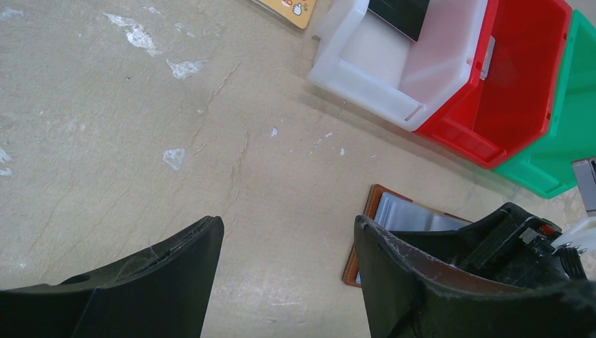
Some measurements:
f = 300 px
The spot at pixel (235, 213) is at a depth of 25.4 centimeters.
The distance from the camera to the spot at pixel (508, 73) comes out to 34.7 centimeters.
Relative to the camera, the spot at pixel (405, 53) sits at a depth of 31.9 centimeters.
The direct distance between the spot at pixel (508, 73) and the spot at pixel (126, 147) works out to 40.1 centimeters.
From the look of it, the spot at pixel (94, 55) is 21.1 centimeters from the camera.
